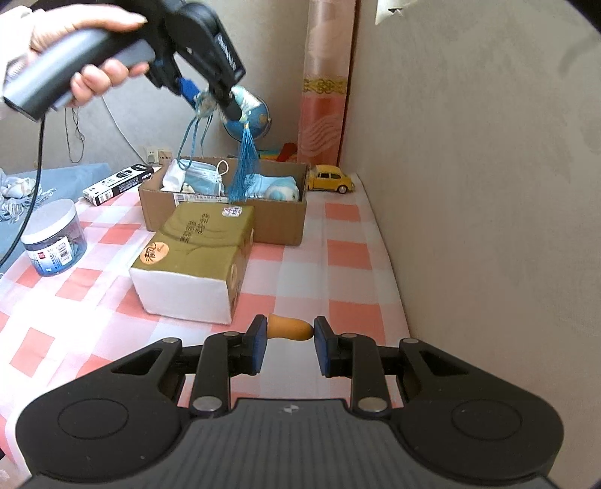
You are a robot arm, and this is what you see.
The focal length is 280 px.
Question: the depth at point (446, 97)? In cm, please. Tell me briefly.
Answer: Measured from the camera, point (446, 97) is 21.2 cm away.

Question: which of point (280, 324) and point (448, 92) does the camera see from farther away
Tell me briefly.
Answer: Comparing point (280, 324) with point (448, 92), the object at greater depth is point (448, 92).

Question: I need the actual distance from point (446, 97) to point (280, 324), not the on-screen one. In cm, please. Tell me briefly.
Answer: The distance from point (446, 97) to point (280, 324) is 25.8 cm.

